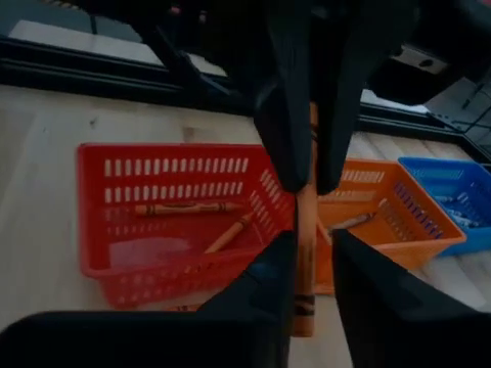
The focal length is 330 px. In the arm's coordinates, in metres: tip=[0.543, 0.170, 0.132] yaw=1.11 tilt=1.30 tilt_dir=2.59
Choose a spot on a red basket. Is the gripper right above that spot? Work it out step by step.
Red basket: at (181, 219)
Where the gripper would land: (313, 241)
Error right in the image: about -0.059 m
Error up in the image: about 0.132 m
Image right, in the arm's axes = (cos(yaw), sin(yaw)) = (cos(1.11), sin(1.11)) = (0.445, 0.896)
Image up, in the arm's axes = (-sin(yaw), cos(yaw)) = (-0.896, 0.445)
Move = error right * image right + error up * image up = -0.059 * (0.445, 0.896) + 0.132 * (-0.896, 0.445) = (-0.145, 0.006) m
Target = tip + move = (0.543, 0.170) + (-0.145, 0.006) = (0.398, 0.176) m
Distance to move = sqrt((-0.145)^2 + 0.006^2) = 0.145 m
Lined up (within 0.02 m)? 0.145 >= 0.02, so no
